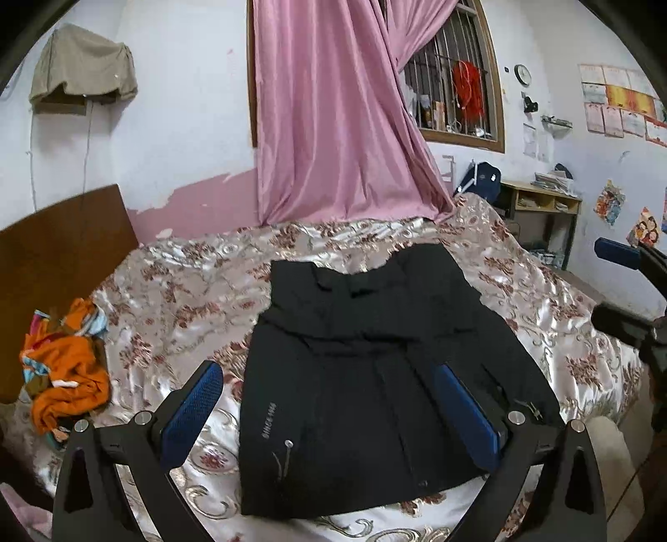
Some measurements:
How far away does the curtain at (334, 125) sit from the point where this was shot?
114.9 cm

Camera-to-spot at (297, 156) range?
120.1 cm

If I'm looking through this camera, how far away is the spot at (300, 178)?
124.9 cm

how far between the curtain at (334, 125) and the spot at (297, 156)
26.1 cm

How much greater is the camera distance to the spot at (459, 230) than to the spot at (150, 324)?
51.8 cm

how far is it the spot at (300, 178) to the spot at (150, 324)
99.5 cm

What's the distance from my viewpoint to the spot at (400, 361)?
42.0 cm

